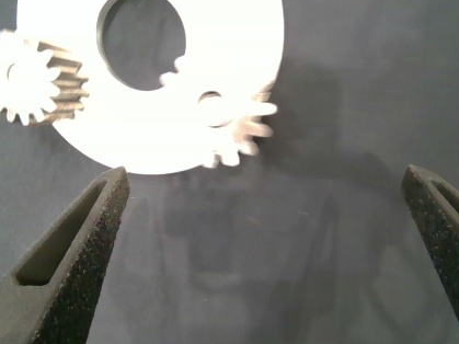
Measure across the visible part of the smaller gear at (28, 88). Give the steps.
Physical size ≈ 3.7 cm
Edges: (19, 118), (44, 43)
Size in the image = √((44 - 19)² + (118 - 43)²) = 79 px
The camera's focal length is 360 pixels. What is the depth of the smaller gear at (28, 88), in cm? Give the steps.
Depth = focal length × physical size / size in the image = 360 × 3.7 / 79 = 16.9 cm
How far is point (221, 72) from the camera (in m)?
0.173
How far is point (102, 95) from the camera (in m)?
0.188
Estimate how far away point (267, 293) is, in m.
0.211
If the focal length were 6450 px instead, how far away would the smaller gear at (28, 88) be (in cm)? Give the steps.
Depth = focal length × physical size / size in the image = 6450 × 3.7 / 79 = 302.1 cm
